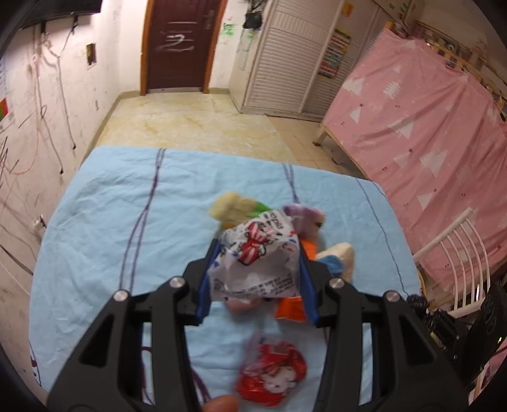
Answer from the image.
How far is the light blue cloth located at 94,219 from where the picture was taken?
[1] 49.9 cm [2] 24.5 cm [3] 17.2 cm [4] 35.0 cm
3
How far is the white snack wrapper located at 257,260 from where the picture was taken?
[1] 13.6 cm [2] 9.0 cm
2
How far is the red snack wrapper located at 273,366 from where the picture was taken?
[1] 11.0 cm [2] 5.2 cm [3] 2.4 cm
1
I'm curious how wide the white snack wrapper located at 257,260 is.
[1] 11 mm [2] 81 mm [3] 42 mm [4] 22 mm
3
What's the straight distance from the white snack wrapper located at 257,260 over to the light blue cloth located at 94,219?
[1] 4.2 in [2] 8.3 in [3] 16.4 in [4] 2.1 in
2
